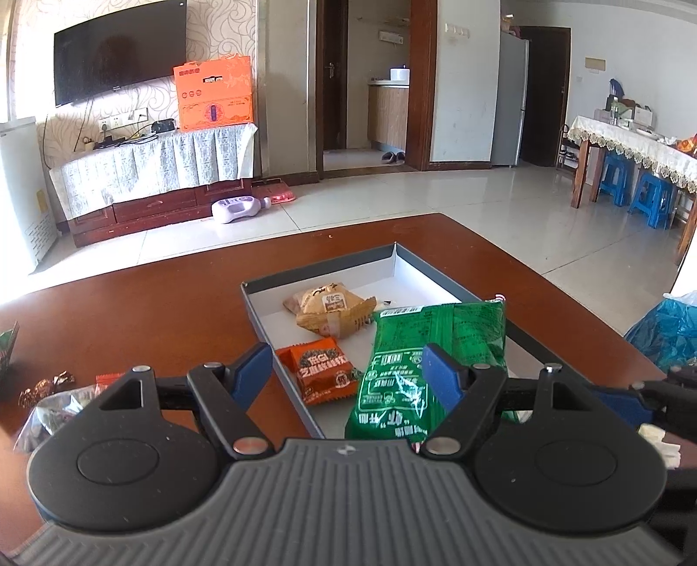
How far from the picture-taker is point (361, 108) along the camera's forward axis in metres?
3.49

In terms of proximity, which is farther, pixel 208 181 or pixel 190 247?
pixel 208 181

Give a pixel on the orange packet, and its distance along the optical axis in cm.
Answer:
(320, 370), 22.1 cm

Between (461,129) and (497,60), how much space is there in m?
0.89

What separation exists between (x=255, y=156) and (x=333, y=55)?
1.95 m

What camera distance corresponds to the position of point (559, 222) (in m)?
1.85

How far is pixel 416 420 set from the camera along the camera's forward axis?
16.4cm

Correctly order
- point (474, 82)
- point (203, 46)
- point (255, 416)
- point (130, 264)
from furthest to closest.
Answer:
1. point (474, 82)
2. point (203, 46)
3. point (130, 264)
4. point (255, 416)

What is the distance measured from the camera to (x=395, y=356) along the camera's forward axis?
19.0cm

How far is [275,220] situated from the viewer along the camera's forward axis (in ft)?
5.59

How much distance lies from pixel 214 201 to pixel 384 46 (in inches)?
115.06

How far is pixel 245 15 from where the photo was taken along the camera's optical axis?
5.120ft

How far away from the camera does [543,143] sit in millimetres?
3663

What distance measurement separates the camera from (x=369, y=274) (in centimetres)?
35.0

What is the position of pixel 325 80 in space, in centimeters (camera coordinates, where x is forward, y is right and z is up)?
(318.9, -25.1, 212.3)

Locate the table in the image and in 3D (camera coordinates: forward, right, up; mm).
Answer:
(144, 314), at (305, -224, -48)

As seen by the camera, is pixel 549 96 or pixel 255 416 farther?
pixel 549 96

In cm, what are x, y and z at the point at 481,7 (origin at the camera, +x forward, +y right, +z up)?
(206.8, 123.8, 245.0)

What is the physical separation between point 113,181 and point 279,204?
40.58 inches
